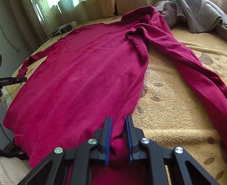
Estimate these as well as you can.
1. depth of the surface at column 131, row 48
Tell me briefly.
Looking through the camera, the surface at column 131, row 48 is about 21.7 centimeters away.
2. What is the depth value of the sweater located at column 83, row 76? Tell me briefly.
In camera coordinates, the sweater located at column 83, row 76 has a depth of 19.8 centimeters.
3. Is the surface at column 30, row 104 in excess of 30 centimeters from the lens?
No
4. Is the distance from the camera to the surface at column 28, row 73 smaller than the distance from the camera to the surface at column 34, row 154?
No
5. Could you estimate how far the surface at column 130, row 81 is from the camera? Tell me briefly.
The surface at column 130, row 81 is at a depth of 15.9 centimeters.
